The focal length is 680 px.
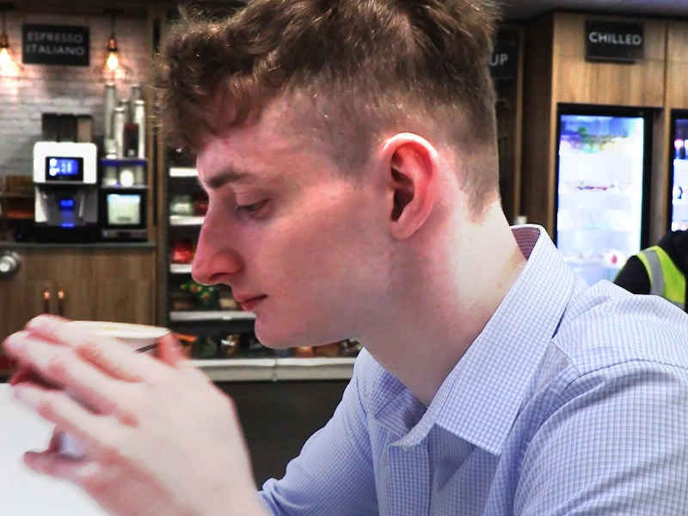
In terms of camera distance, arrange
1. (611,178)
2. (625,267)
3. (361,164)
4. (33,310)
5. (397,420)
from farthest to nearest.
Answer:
(611,178) > (33,310) > (625,267) > (397,420) > (361,164)

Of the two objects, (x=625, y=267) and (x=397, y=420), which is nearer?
(x=397, y=420)

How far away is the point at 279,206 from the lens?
0.85 metres

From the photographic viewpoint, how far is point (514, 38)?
6.00m

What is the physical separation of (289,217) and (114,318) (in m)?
4.83

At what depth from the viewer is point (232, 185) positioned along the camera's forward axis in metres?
0.86

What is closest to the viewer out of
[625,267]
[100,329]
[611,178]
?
[100,329]

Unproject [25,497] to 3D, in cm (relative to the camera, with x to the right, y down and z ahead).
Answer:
(-55, 42, 118)

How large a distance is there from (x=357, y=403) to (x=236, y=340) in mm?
4642

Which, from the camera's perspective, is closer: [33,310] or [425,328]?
[425,328]

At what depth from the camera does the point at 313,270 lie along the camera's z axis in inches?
34.0

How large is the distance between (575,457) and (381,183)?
401 millimetres

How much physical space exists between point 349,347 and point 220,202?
512 centimetres

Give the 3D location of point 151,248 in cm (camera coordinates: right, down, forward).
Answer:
(-151, -8, 530)

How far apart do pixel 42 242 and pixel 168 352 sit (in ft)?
16.4

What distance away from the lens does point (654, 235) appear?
5.90 metres

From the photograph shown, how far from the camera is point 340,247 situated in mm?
867

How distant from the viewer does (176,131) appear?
93 cm

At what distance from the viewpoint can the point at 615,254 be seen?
5961mm

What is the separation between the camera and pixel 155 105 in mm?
1115

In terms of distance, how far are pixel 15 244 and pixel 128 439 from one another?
5.13 meters

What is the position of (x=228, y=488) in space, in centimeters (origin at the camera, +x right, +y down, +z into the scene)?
(-10, 20, 58)

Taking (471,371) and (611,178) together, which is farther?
(611,178)
